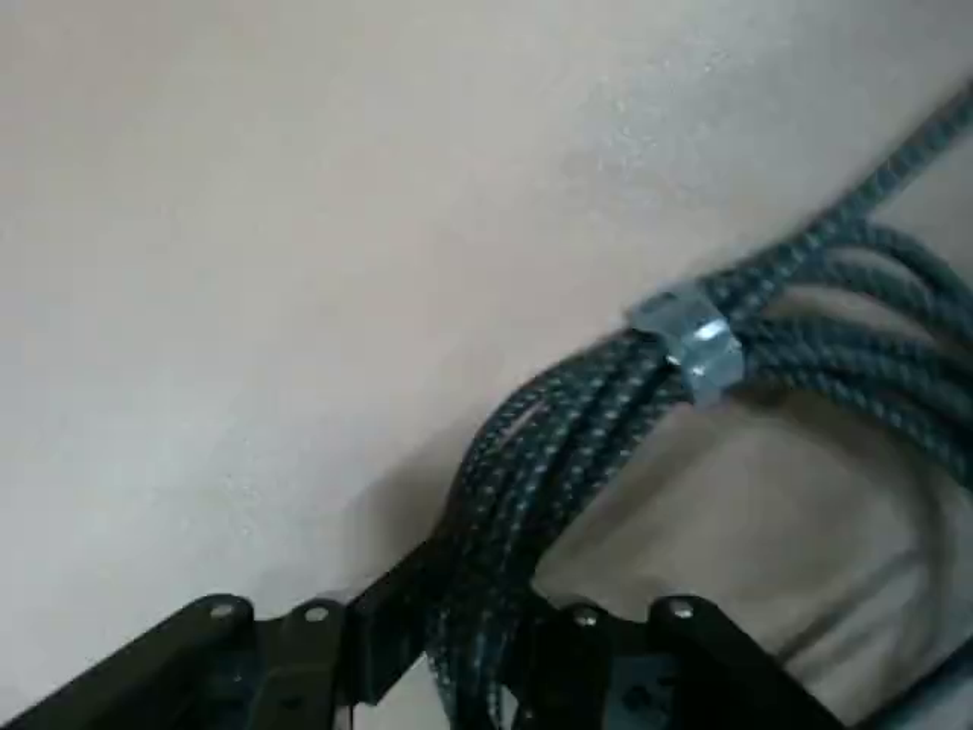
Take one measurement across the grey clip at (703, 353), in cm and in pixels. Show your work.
Physical span ~ 2.5 cm
Edge pixels: (656, 295), (731, 387)
Apparent span = sqrt((731 - 656)**2 + (387 - 295)**2) = 119 px
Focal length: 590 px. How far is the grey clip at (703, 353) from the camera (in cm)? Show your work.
Depth = focal length * physical span / apparent span = 590 * 2.5 / 119 = 12.4 cm
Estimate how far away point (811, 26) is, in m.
0.121
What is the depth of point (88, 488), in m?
0.153
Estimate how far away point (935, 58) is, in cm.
11.9
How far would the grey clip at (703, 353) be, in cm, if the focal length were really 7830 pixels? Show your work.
Depth = focal length * physical span / apparent span = 7830 * 2.5 / 119 = 164.5 cm
